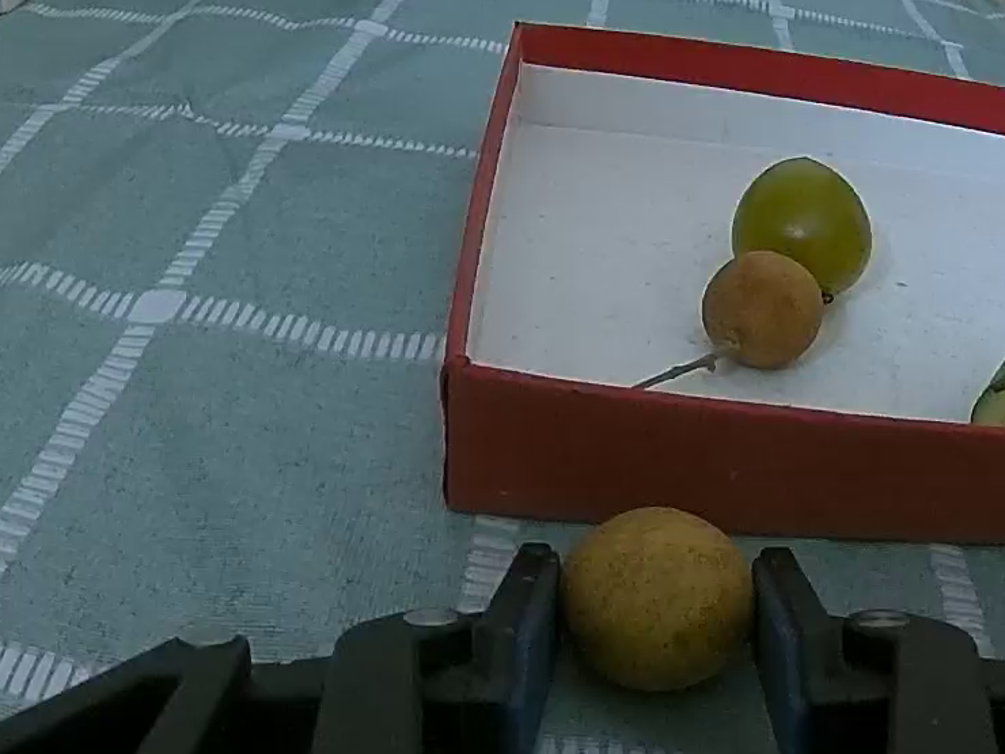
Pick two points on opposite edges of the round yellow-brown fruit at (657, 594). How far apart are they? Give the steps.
Real size ~ 2.8 cm
Edges: (657, 507), (657, 694)
Size in the image = 694 - 507 = 187 px
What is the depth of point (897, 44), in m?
0.49
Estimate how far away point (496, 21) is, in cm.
42.5
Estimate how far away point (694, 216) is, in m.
0.29
